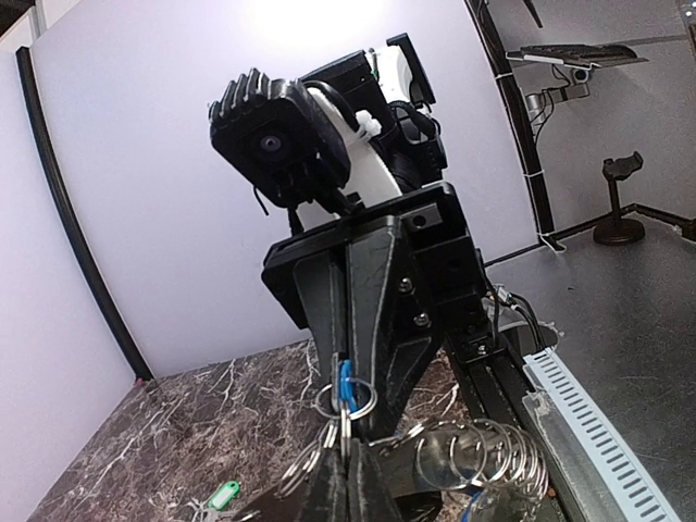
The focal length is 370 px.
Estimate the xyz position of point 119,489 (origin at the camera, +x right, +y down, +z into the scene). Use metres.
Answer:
(-0.328, 0.338, 0.417)

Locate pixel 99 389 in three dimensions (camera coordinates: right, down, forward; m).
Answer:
(-0.552, 0.292, 0.703)

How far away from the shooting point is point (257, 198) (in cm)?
70.9

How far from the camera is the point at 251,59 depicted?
2.105 ft

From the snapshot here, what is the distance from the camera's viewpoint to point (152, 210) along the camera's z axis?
29.44 inches

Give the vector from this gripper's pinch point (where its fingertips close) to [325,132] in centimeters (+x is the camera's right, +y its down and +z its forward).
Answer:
(-0.7, -9.9, 3.2)

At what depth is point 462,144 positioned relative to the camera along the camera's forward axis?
67.0cm

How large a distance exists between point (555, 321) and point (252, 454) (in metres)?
0.45

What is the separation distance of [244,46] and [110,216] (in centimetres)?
48.9

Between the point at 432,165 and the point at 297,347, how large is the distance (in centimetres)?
51.4

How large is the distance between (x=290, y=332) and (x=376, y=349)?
710 mm

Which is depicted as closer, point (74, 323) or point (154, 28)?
point (154, 28)

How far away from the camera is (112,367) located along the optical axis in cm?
77.3

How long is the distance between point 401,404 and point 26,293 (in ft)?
2.66

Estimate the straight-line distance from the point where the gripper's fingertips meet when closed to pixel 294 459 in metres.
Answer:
0.36

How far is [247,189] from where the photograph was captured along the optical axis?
723 millimetres

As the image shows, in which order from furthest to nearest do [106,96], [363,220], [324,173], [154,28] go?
[106,96]
[154,28]
[363,220]
[324,173]

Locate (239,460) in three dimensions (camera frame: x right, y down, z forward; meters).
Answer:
(-0.130, 0.259, 0.431)

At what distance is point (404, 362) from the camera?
0.15m

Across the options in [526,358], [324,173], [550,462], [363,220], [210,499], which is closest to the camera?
[324,173]

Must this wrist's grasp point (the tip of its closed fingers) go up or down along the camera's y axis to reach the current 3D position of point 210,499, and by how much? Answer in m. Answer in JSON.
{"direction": "down", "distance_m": 0.230}

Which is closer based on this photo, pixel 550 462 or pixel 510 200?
pixel 550 462

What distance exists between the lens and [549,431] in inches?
11.84

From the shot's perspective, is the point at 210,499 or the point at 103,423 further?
the point at 103,423

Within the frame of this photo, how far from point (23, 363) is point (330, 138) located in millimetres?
768

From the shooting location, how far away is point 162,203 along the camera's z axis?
0.74 meters

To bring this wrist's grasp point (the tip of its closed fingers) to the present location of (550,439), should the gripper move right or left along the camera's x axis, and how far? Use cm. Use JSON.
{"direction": "right", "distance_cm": 20.0}
